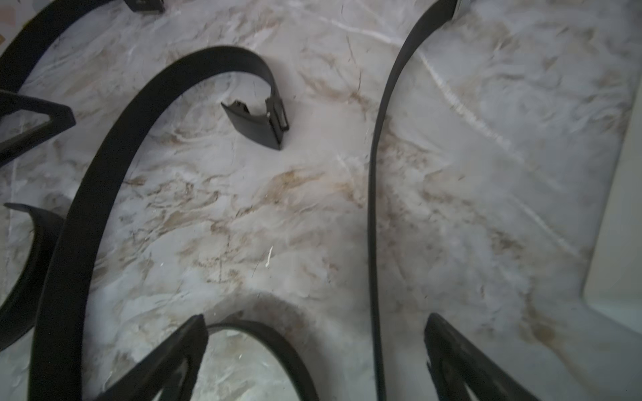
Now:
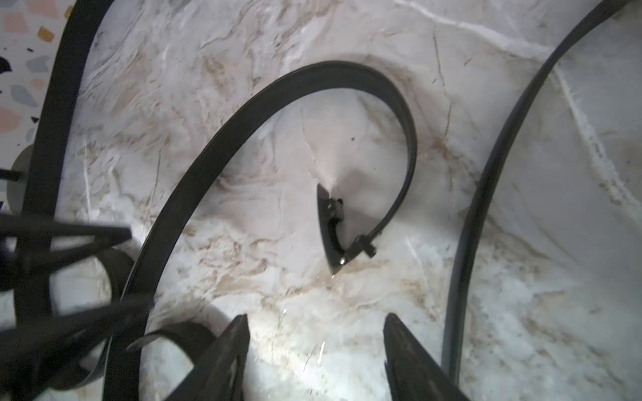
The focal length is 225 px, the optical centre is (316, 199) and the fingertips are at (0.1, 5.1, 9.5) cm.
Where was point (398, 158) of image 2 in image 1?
[328, 105]
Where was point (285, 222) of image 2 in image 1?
[237, 159]
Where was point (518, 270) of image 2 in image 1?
[413, 162]
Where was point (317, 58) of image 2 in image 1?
[266, 50]
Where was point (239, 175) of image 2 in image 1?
[196, 130]
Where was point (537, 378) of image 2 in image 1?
[435, 230]
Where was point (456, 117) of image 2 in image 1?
[364, 79]
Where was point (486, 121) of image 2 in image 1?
[382, 79]
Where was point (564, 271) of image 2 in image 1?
[441, 158]
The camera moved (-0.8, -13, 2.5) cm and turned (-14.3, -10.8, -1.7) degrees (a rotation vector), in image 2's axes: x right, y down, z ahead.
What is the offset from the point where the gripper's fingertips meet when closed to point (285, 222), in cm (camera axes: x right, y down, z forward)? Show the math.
Match in image 1: (237, 159)
Lens distortion: small
Without the rotation = (237, 159) rotated by (14.3, 10.8, 1.7) degrees = (280, 99)
Disparity in y = 99 − 222 = -123 px
Pixels from centre = 99 − 199 = -100 px
Depth = (focal length × move down − pixels from centre × move ahead) / disparity = (225 × (-13) − (-100) × 2.5) / (-123) = (-2925 − (-250)) / (-123) = -2675 / (-123) = 21.7 cm
Right of the camera = (x − centre x) × depth / focal length = (285 − 316) × 21.7 / 225 = -3.0 cm
Down from the camera = (y − centre y) × depth / focal length = (222 − 199) × 21.7 / 225 = 2.2 cm
Offset = (right, down, depth) − fingertips = (-3.0, 2.2, 21.7) − (0.1, 5.1, 9.5) = (-3.1, -2.9, 12.2) cm
Is that point where the fingertips would close? no
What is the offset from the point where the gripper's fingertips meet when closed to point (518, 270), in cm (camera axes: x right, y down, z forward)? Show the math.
Match in image 1: (413, 162)
Lens distortion: small
Without the rotation = (413, 162) rotated by (14.3, 10.8, 1.7) degrees = (482, 96)
Disparity in y = 96 − 270 = -174 px
Pixels from centre = 96 − 199 = -103 px
Depth = (focal length × move down − pixels from centre × move ahead) / disparity = (225 × (-13) − (-103) × 2.5) / (-174) = (-2925 − (-257.5)) / (-174) = -2667.5 / (-174) = 15.3 cm
Right of the camera ≈ 13.8 cm
Down from the camera ≈ 4.5 cm
Offset = (right, down, depth) − fingertips = (13.8, 4.5, 15.3) − (0.1, 5.1, 9.5) = (13.7, -0.6, 5.8) cm
Is that point where the fingertips would close? no
